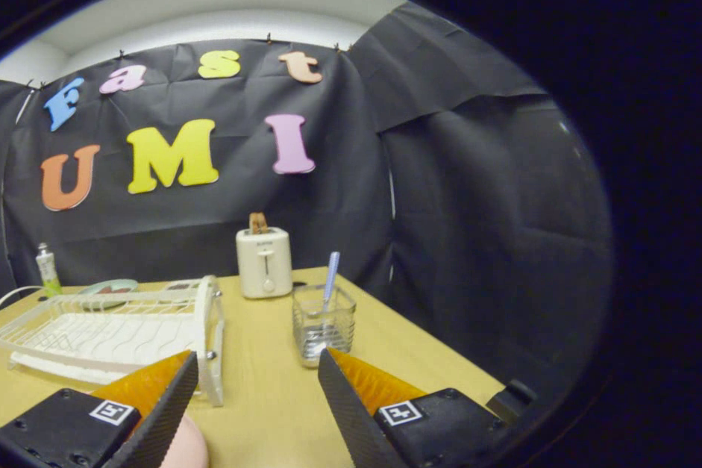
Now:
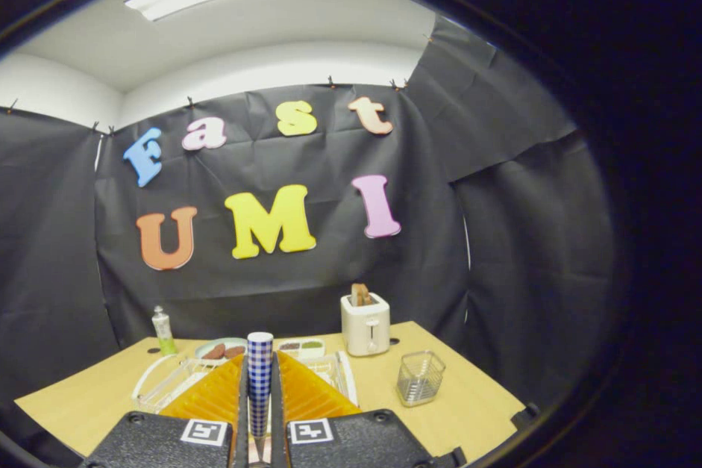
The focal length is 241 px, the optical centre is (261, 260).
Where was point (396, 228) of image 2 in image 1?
[309, 166]
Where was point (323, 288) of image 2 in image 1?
[223, 224]
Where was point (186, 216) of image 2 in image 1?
[89, 153]
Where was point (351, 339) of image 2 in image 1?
[243, 275]
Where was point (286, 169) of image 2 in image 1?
[196, 106]
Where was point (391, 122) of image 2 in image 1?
[321, 74]
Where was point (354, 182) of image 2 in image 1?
[268, 119]
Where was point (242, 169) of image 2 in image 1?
[151, 107]
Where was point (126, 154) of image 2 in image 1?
[47, 103]
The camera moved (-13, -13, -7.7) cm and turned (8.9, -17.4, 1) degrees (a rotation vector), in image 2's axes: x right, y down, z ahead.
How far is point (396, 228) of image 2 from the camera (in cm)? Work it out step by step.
Match in image 1: (309, 166)
Lens distortion: too large to triangulate
Depth ≈ 88.5 cm
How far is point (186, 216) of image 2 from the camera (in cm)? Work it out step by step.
Match in image 1: (89, 153)
Lens distortion: too large to triangulate
Depth ≈ 100.2 cm
